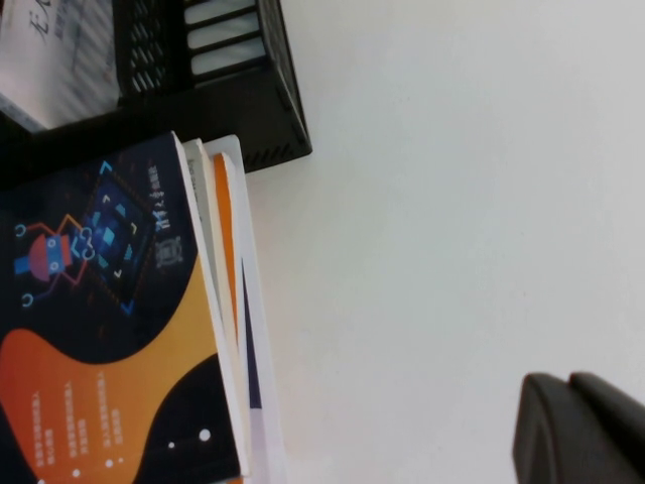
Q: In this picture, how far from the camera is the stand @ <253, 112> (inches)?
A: roughly 14.0 in
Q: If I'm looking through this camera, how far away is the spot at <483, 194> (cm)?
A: roughly 37.7 cm
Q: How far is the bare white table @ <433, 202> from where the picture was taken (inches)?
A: roughly 15.0 in
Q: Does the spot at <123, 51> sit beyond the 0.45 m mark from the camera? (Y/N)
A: N
